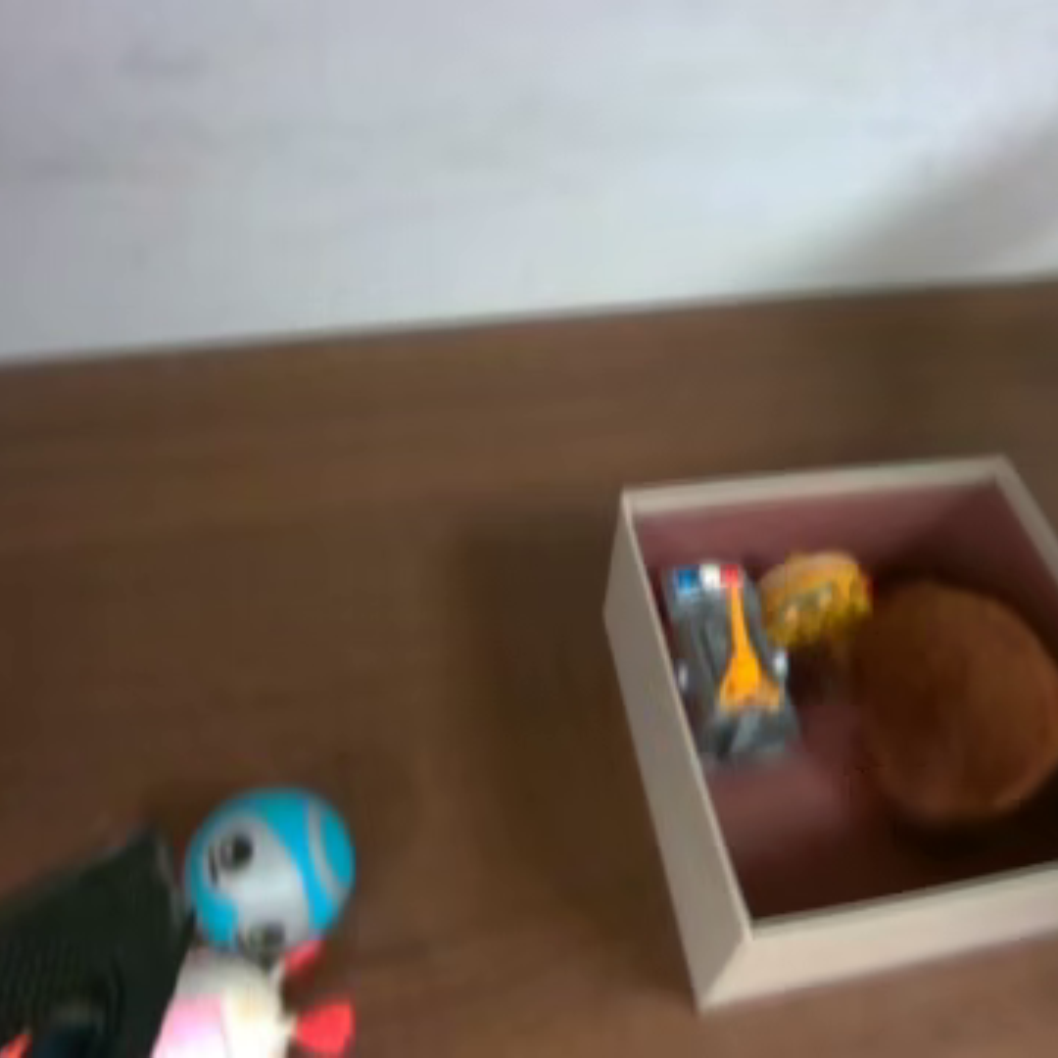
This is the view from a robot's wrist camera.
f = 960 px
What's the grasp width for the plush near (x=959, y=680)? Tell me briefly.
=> 89 mm
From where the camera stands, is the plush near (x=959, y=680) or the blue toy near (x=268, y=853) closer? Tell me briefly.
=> It's the blue toy.
